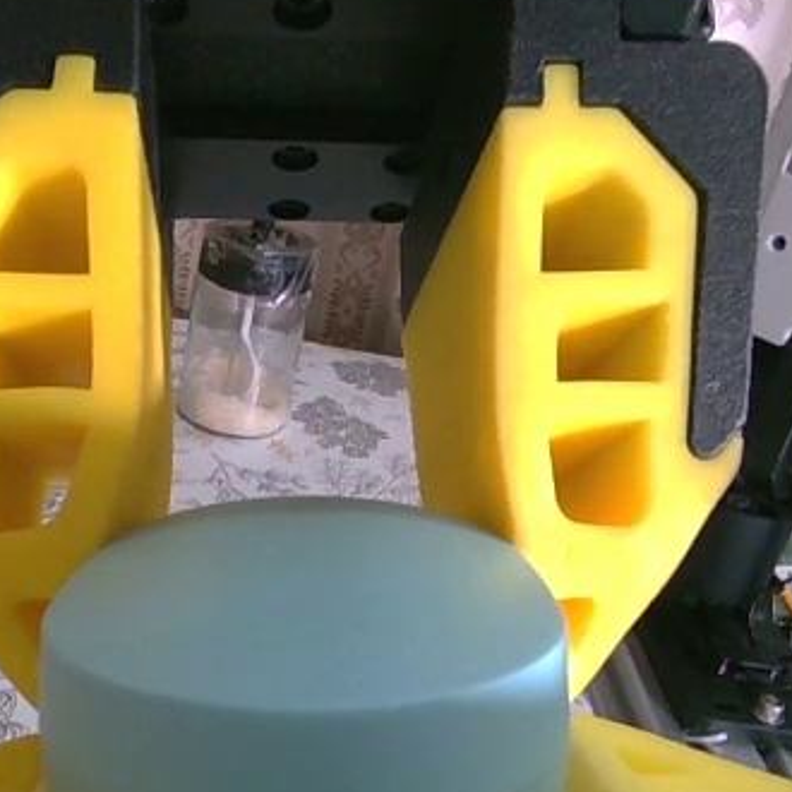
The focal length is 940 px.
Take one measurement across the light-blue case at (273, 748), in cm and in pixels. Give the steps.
Physical size ≈ 3.5 cm
Edges: (42, 748), (565, 748)
Apparent size = 565 − 42 = 523 px
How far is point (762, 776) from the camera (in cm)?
7.4
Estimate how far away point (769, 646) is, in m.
0.414
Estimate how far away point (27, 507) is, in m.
0.096
